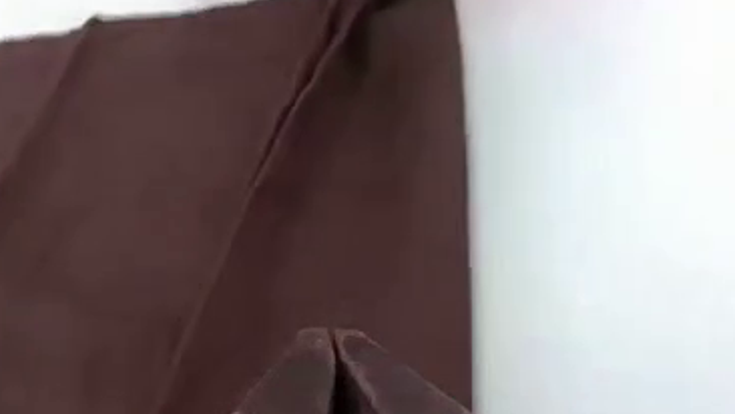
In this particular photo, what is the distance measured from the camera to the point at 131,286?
0.210m

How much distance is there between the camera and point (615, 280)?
210 mm

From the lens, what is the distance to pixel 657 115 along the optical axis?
0.254 metres

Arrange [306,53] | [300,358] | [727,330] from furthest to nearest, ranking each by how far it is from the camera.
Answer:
1. [306,53]
2. [727,330]
3. [300,358]

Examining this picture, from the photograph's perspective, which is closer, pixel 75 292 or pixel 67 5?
pixel 75 292

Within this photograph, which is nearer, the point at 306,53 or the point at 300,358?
the point at 300,358

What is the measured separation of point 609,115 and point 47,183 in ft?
0.720

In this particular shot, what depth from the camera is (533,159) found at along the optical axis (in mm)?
248

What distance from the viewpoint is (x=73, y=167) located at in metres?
0.257

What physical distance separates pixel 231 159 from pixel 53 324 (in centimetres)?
9.2

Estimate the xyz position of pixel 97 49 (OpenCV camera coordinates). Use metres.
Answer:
(-0.133, -0.078, 0.310)

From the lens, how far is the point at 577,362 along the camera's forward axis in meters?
0.192

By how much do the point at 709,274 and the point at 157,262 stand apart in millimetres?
173

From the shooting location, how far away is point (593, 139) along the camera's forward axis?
0.251m

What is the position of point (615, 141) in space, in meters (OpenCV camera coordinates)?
(0.087, -0.023, 0.249)

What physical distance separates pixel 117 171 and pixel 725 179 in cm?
21.8

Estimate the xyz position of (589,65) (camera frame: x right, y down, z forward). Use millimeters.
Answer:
(85, -55, 274)

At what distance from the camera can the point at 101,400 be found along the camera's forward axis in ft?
0.599

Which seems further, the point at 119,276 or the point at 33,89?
the point at 33,89

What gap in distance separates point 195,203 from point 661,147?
6.55 inches

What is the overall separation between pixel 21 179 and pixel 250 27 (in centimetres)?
12.8

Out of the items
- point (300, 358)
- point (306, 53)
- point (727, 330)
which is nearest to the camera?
point (300, 358)

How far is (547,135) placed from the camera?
255 millimetres
